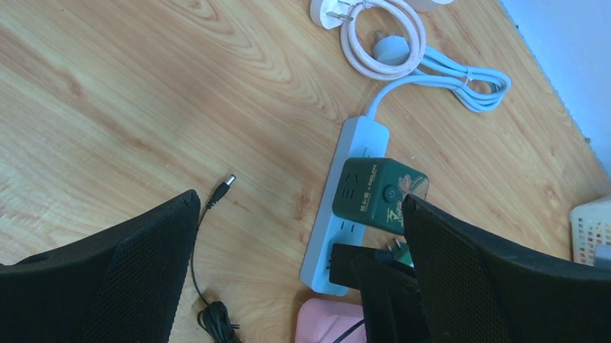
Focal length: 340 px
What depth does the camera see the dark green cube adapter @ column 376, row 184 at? 27.0 cm
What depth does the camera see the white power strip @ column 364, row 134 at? 33.7 cm
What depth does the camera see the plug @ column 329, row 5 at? 31.7 cm
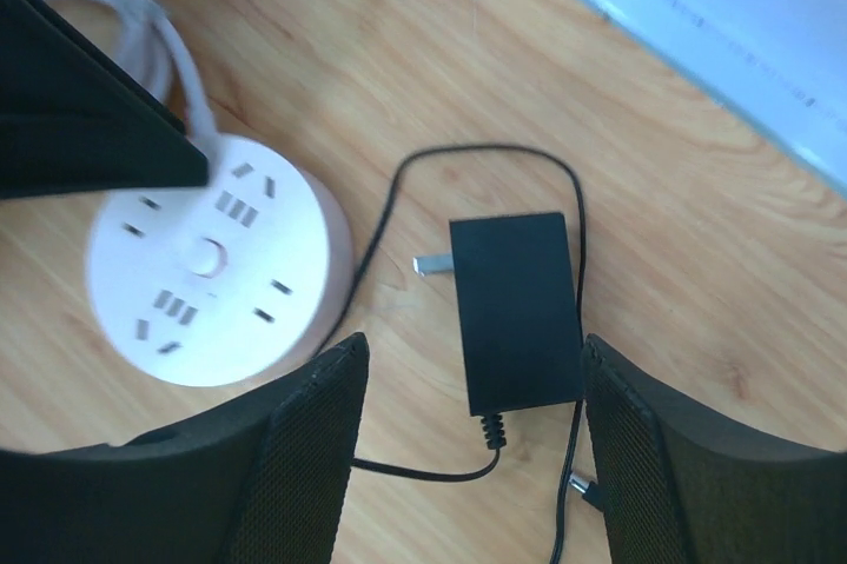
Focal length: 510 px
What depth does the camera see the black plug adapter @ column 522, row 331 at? 18.6 cm
